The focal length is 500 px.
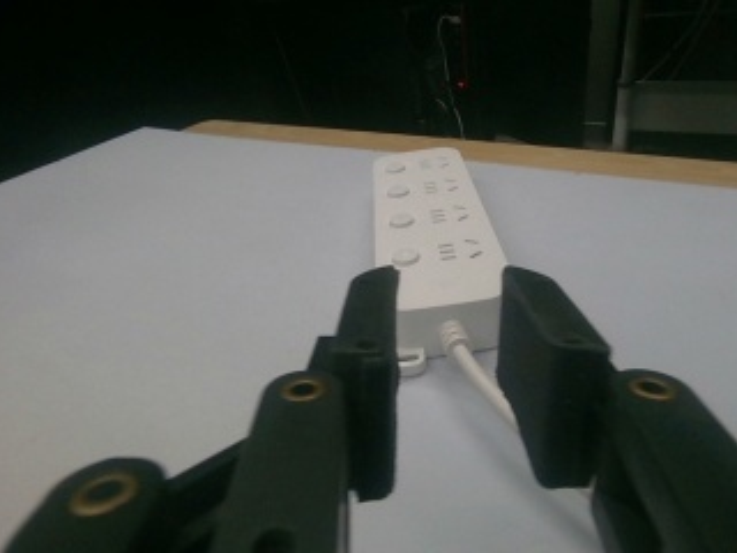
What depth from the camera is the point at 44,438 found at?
0.24m

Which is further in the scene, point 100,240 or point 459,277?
point 100,240

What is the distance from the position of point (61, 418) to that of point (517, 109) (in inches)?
78.05

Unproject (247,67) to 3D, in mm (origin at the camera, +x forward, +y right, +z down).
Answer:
(1566, -373, -646)

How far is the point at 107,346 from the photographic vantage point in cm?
29.5

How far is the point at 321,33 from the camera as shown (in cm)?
157.8

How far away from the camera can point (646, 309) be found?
251 millimetres

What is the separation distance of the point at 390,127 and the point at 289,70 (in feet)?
1.27

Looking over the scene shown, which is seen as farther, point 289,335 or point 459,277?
point 289,335

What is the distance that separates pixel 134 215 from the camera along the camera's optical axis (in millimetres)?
454

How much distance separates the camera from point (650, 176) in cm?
41.0

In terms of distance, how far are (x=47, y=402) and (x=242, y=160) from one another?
0.34 m

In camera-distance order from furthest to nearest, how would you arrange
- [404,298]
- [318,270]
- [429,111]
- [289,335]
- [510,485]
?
[429,111] > [318,270] > [289,335] > [404,298] > [510,485]

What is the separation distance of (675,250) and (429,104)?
5.889 ft

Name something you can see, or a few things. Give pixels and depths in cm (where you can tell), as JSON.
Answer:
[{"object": "cord", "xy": [477, 369]}, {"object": "strip", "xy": [431, 236], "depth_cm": 28.1}]

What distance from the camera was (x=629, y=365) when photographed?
22.3 cm

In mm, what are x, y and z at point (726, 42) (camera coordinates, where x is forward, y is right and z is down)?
(1543, 1155, -755)

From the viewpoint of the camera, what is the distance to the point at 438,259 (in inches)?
10.22
